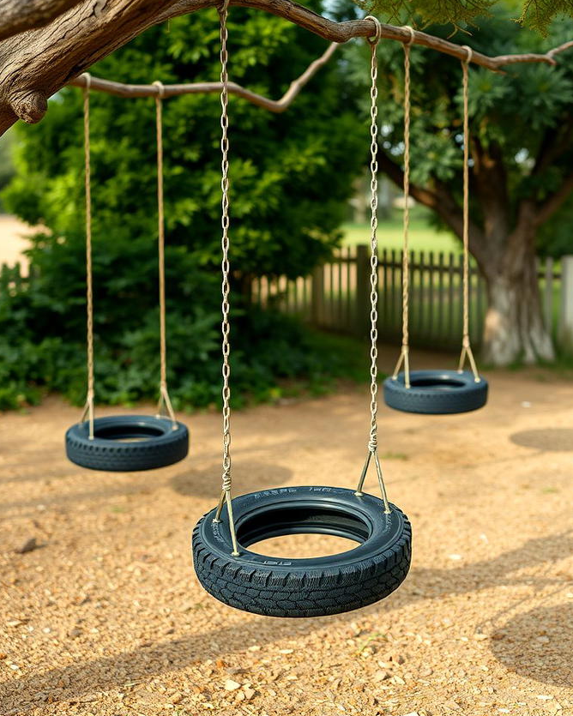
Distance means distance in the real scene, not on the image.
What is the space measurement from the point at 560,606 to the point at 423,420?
434 centimetres

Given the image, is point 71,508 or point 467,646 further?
point 71,508

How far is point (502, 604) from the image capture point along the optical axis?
15.4 feet

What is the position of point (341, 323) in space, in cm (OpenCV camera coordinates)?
(86, -53, 1429)

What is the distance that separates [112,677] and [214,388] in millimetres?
5389

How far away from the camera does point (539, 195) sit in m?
11.2

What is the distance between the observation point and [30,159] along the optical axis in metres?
10.7

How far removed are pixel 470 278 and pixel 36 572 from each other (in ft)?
28.5

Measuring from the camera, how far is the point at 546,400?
383 inches

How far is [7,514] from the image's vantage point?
624cm

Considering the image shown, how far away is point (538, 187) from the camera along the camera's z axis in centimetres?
1116

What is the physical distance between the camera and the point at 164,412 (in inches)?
345

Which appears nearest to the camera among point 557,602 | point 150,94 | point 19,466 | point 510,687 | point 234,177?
point 510,687

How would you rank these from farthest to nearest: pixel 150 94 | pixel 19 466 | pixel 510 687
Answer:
pixel 19 466, pixel 150 94, pixel 510 687

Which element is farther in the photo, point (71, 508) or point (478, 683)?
point (71, 508)

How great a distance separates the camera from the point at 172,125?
30.8ft

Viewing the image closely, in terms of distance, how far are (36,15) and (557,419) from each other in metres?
7.29

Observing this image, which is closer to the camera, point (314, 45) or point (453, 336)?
point (314, 45)

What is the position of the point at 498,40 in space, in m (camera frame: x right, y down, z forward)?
(2.31, -3.45, 9.97)

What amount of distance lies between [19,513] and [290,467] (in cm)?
216

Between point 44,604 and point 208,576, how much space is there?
2.14 metres

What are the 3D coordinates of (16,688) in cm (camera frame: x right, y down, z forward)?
(-115, 141, 393)

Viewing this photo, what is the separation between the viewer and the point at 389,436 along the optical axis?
8.36m
